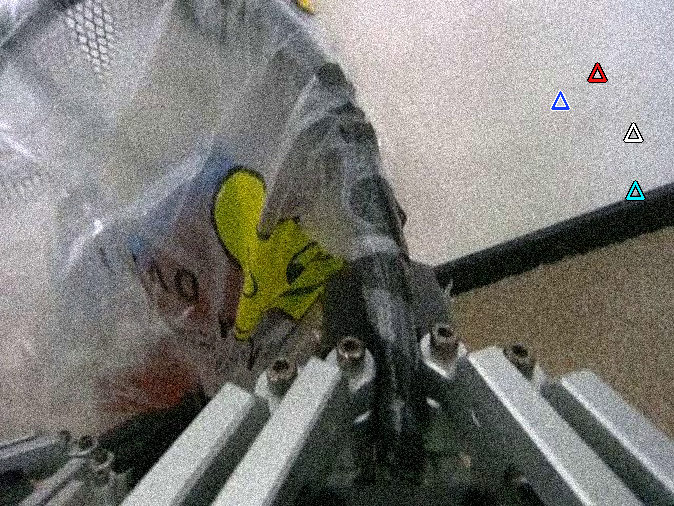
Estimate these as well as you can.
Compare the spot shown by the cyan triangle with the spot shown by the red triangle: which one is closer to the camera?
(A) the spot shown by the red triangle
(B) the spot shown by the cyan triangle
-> A
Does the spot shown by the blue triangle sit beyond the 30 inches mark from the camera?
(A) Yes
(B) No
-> B
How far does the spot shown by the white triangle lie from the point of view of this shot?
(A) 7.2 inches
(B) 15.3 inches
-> B
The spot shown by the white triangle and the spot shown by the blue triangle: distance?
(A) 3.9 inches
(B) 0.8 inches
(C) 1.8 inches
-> A
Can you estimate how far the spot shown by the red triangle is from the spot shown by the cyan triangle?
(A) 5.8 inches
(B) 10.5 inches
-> A
